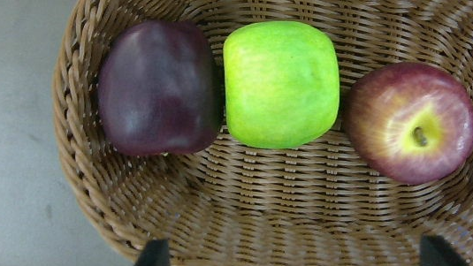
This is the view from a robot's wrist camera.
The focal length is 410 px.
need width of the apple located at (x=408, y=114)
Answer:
7.4 centimeters.
